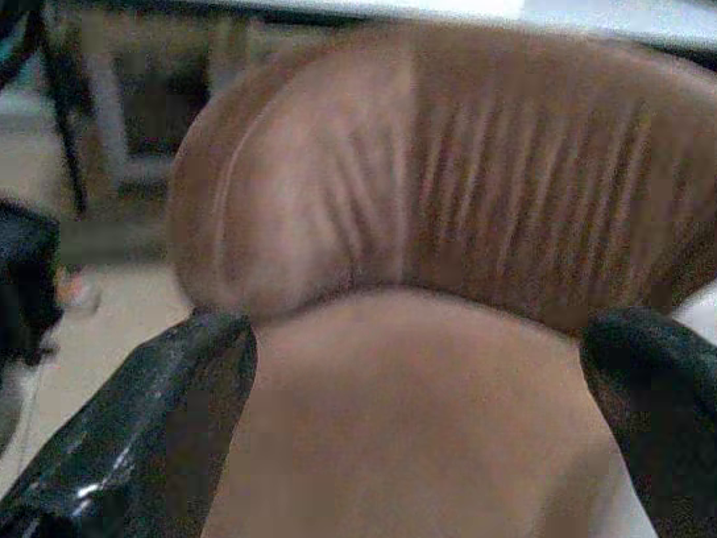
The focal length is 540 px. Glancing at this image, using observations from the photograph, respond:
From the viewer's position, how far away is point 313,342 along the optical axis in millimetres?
693

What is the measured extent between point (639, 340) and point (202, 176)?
23.79 inches

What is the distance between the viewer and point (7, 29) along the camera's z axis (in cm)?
84.2

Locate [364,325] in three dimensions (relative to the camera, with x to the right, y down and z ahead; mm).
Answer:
(9, 77, 735)

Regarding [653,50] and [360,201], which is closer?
[360,201]

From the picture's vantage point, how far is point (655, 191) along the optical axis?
67.8cm

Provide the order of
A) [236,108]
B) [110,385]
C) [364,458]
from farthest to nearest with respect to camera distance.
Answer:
[236,108] → [364,458] → [110,385]

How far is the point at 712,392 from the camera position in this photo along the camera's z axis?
68 millimetres

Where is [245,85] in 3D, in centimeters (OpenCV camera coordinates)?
(-13.8, -22.6, 68.1)

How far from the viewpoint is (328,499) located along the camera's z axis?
510 mm

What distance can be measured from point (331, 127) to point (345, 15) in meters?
0.213

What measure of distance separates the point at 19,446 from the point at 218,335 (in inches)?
42.76

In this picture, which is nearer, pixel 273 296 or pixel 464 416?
pixel 464 416

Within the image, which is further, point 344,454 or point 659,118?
point 659,118

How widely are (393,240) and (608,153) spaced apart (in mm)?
309

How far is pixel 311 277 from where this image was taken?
29.18 inches

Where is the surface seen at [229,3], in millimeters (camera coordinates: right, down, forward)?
(-175, -363, 760)

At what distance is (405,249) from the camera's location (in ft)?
2.598

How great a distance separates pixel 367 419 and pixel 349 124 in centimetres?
37.1

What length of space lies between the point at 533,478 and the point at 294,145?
46.3cm

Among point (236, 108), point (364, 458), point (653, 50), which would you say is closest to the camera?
point (364, 458)

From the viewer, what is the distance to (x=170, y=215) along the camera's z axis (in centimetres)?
65.3

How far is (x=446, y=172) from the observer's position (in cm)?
74.8
